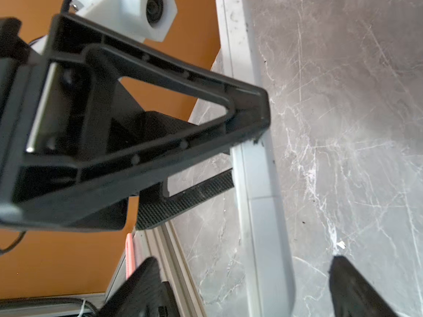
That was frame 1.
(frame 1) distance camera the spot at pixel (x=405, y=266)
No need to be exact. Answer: 18 cm
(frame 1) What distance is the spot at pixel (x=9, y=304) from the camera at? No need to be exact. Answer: 63 cm
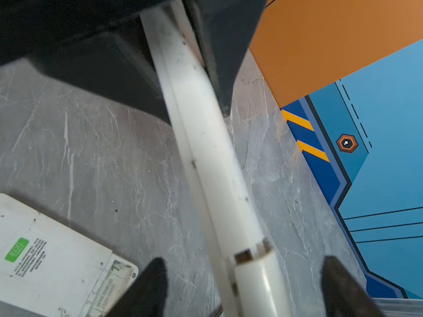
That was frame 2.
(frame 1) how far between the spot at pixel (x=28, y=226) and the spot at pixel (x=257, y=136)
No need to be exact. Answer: 8 cm
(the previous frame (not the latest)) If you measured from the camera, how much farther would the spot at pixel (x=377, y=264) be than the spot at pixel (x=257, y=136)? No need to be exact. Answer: 10 cm
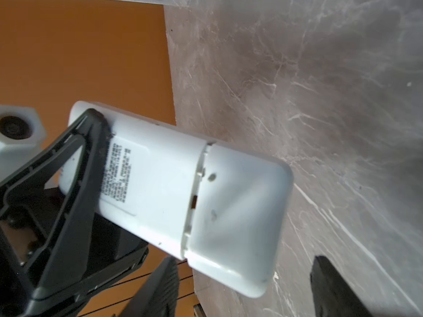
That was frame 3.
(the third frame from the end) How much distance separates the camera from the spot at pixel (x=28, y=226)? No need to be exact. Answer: 8 cm
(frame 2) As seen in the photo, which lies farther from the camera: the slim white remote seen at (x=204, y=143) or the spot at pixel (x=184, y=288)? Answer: the spot at pixel (x=184, y=288)
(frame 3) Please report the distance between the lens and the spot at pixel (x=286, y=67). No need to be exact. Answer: 16 cm
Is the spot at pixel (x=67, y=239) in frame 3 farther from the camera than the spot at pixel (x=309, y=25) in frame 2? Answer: no
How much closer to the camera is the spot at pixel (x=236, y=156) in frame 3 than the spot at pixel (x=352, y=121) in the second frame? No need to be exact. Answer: 40 cm
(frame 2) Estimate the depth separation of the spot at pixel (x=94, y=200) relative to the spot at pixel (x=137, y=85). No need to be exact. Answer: 20 cm
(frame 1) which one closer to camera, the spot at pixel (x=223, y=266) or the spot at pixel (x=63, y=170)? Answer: the spot at pixel (x=63, y=170)
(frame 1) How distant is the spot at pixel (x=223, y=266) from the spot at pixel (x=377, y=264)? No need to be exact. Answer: 21 cm
